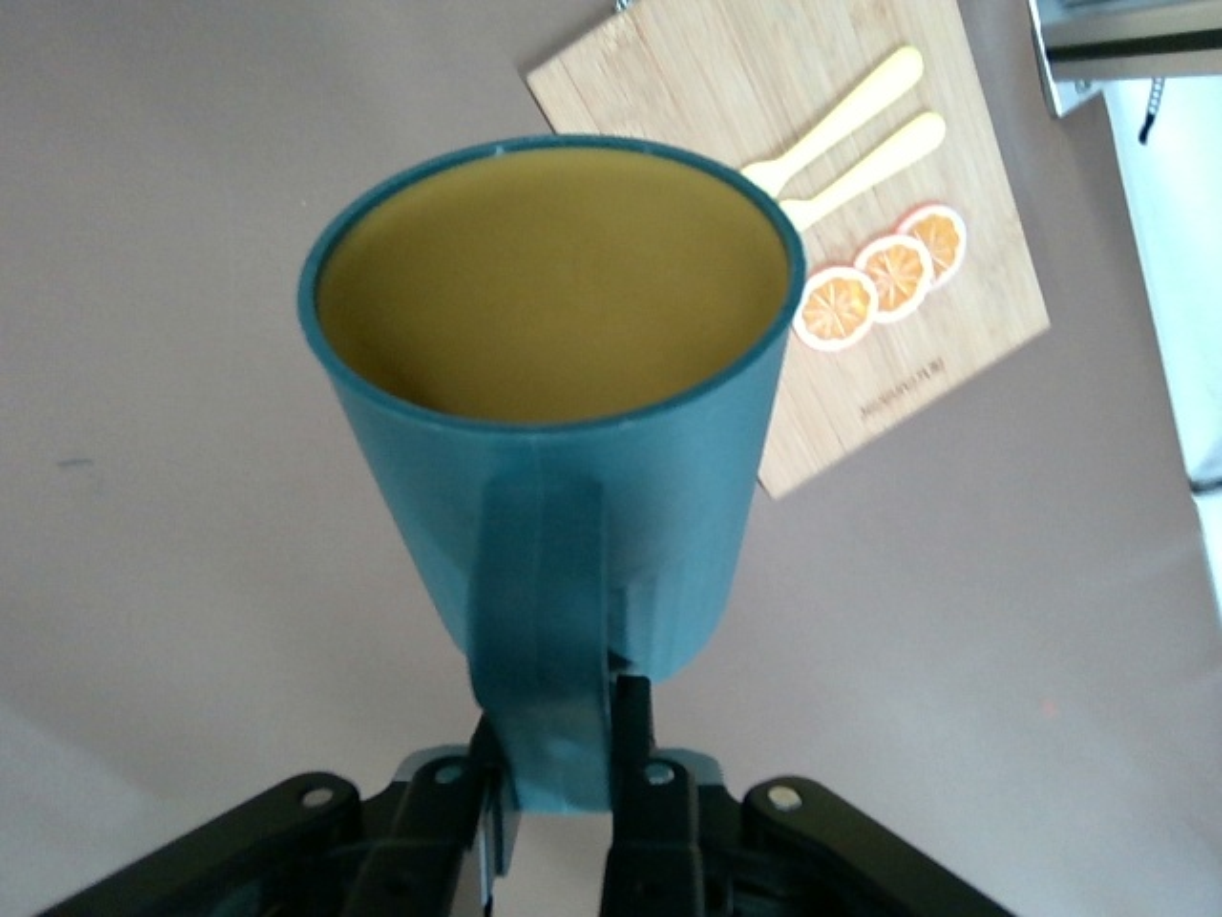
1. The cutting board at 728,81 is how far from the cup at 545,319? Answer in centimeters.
Close to 33.2 centimeters.
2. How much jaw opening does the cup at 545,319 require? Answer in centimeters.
Around 6.4 centimeters, I'd say.
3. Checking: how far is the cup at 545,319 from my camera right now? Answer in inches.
I'd estimate 6.4 inches.
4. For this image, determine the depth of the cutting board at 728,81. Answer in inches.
It's about 16.7 inches away.
